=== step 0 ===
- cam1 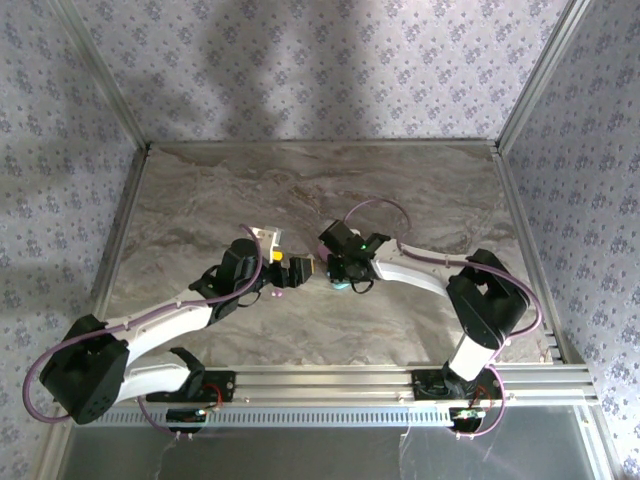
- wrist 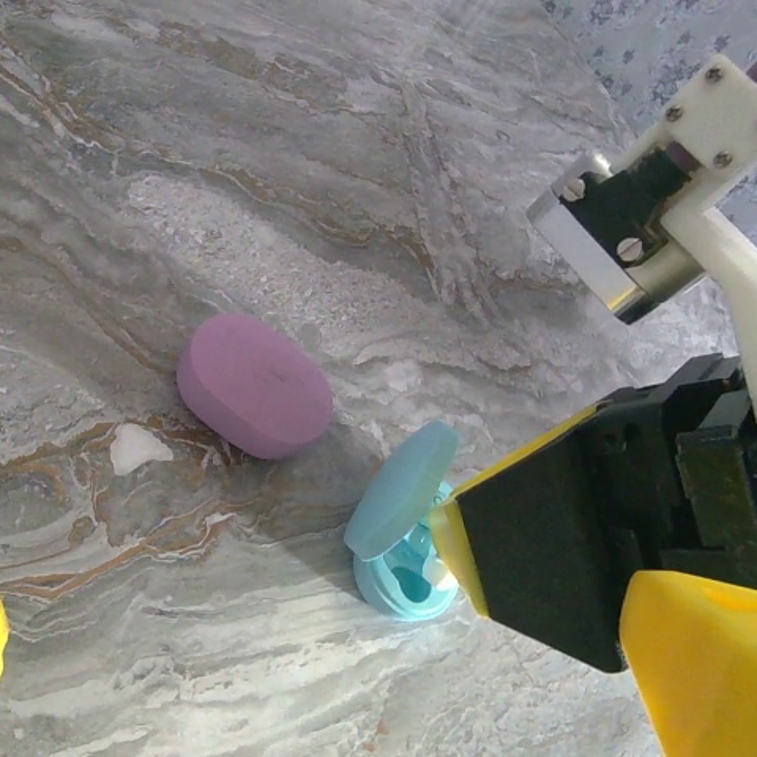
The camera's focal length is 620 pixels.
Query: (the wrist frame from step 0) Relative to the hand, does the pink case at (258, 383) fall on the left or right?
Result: left
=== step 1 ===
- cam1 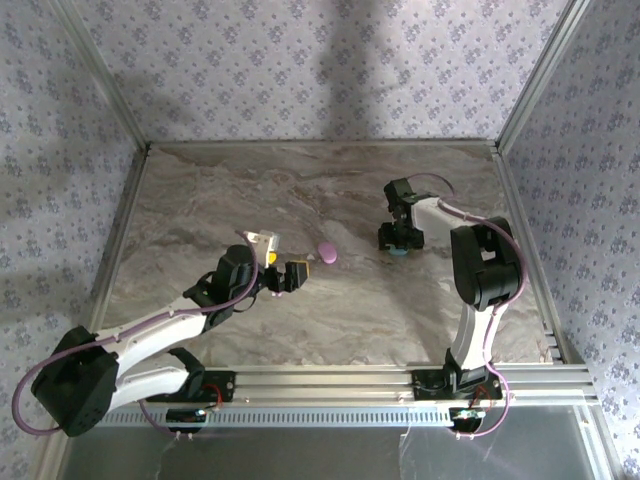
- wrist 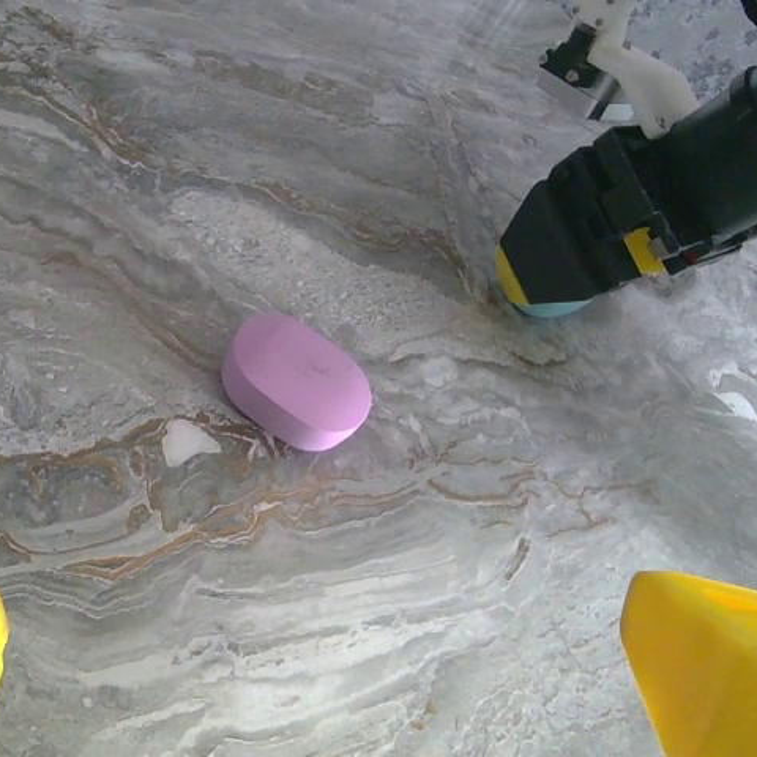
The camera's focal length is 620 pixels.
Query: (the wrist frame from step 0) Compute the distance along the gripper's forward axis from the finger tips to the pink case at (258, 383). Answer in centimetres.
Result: 12.8cm
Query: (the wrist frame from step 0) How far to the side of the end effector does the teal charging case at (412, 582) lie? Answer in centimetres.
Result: right: 3.8cm
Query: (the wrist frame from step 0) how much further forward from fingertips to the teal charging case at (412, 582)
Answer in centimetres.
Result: 10.1cm
